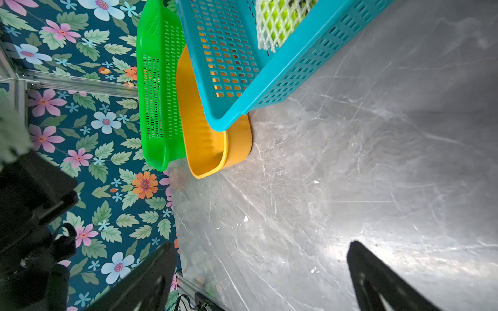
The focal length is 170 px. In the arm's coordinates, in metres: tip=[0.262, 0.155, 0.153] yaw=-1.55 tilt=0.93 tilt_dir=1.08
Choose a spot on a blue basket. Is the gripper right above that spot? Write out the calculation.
Blue basket: pixel (272, 72)
Spot straight below the gripper: (360, 196)
Gap right in the picture ≈ -0.030 m
Gap up in the picture ≈ 0.107 m
Picture right, in the arm's axes = (cos(yaw), sin(yaw)) = (cos(-1.55), sin(-1.55)) = (0.021, -1.000)
Picture up, in the arm's axes = (-sin(yaw), cos(yaw)) = (1.000, 0.021)
Move = gap right × picture right + gap up × picture up = -0.030 × (0.021, -1.000) + 0.107 × (1.000, 0.021) = (0.106, 0.032) m
Target = tip + move = (0.262, 0.155) + (0.106, 0.032) = (0.368, 0.187) m
Distance to move = √(0.106² + 0.032²) = 0.111 m
Lined up (within 0.02 m)? 0.111 ≥ 0.02, so no
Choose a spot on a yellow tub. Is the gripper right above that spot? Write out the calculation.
Yellow tub: pixel (215, 149)
Spot straight below the gripper: (360, 196)
Gap right in the picture ≈ -0.299 m
Gap up in the picture ≈ 0.036 m
Picture right, in the arm's axes = (cos(yaw), sin(yaw)) = (cos(-1.55), sin(-1.55)) = (0.021, -1.000)
Picture up, in the arm's axes = (-sin(yaw), cos(yaw)) = (1.000, 0.021)
Move = gap right × picture right + gap up × picture up = -0.299 × (0.021, -1.000) + 0.036 × (1.000, 0.021) = (0.030, 0.300) m
Target = tip + move = (0.262, 0.155) + (0.030, 0.300) = (0.292, 0.455) m
Distance to move = √(0.030² + 0.300²) = 0.301 m
Lined up (within 0.02 m)? 0.301 ≥ 0.02, so no
